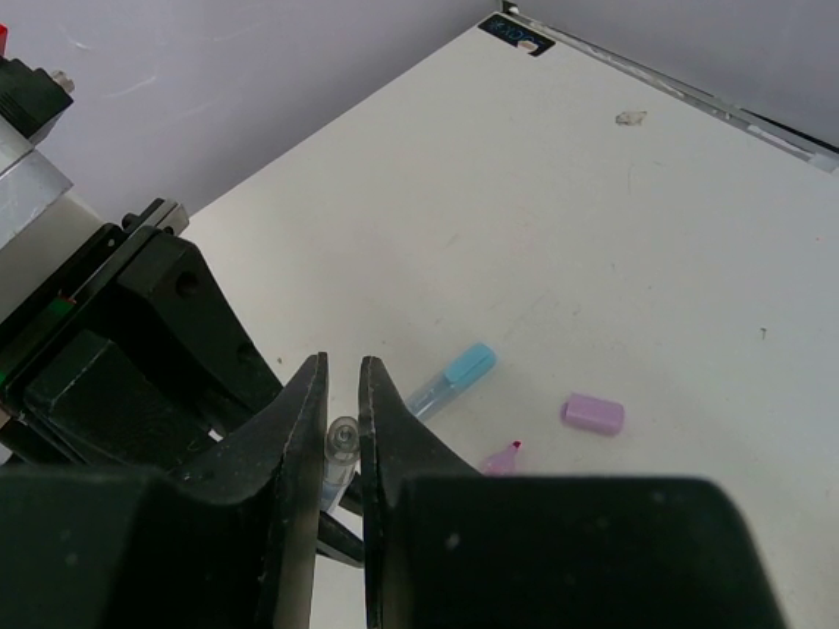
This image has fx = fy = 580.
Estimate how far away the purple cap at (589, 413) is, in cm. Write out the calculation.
Actual span ≈ 4.3 cm
Opposite edges: (564, 407), (622, 421)
Apparent span = sqrt((622 - 564)^2 + (421 - 407)^2) = 60 px
Distance from the camera = focal length * actual span / apparent span = 580 * 4.3 / 60 = 41.6 cm
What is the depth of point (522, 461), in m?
0.443
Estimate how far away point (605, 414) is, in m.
0.429
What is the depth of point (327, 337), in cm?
54.9
